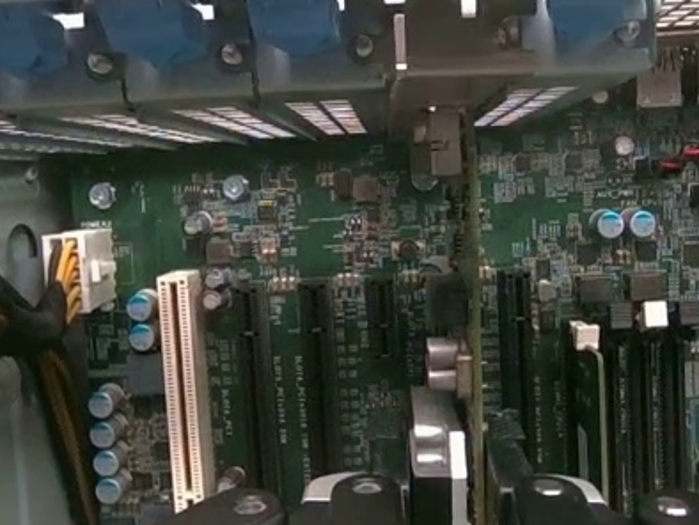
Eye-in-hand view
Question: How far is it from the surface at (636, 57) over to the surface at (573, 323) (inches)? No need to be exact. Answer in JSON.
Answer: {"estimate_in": 5}

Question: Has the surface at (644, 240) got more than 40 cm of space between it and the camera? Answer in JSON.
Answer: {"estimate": false}

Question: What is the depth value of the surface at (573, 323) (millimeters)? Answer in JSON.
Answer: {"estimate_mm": 207}

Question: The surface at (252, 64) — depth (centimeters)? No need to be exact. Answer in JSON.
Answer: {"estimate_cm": 11}

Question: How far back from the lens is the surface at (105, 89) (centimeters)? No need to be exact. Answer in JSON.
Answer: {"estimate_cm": 11}

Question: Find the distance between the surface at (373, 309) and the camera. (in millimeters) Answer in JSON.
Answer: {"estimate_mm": 214}

